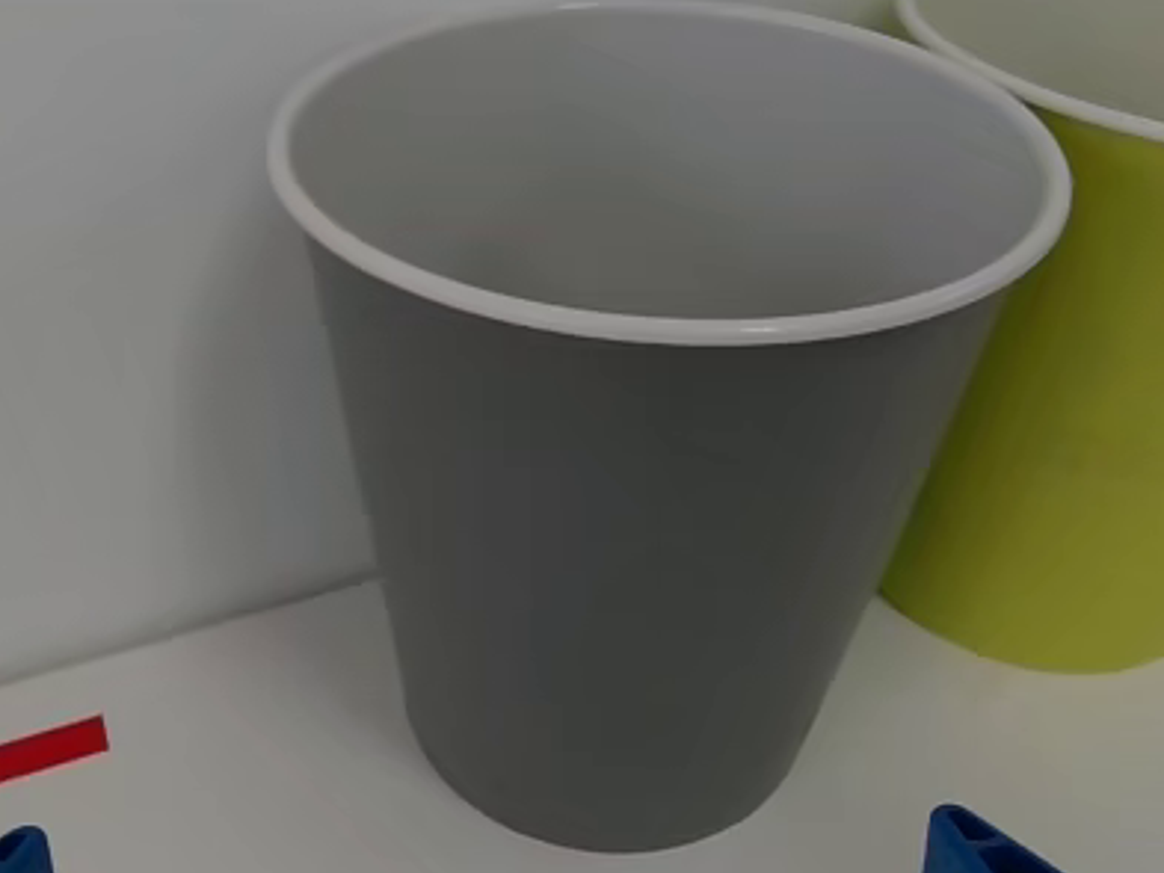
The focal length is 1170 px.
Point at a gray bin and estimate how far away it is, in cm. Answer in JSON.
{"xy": [653, 489], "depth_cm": 27.7}
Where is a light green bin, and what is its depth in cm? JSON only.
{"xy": [1097, 430], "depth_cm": 38.2}
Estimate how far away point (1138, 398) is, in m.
0.367
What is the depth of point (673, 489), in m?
0.277
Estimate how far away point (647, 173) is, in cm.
41.0
